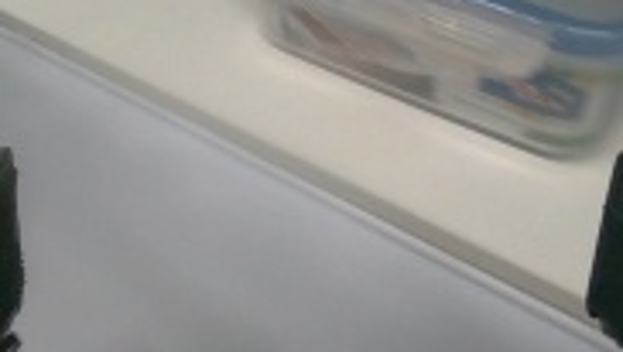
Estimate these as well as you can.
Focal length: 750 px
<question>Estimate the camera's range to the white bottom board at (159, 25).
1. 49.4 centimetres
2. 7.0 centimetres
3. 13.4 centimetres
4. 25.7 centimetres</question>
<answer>4.</answer>
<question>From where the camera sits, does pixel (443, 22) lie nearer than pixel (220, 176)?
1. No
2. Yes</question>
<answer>2.</answer>
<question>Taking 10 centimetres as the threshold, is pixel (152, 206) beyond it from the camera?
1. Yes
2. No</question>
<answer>1.</answer>
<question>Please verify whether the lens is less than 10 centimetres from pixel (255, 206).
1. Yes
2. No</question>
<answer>2.</answer>
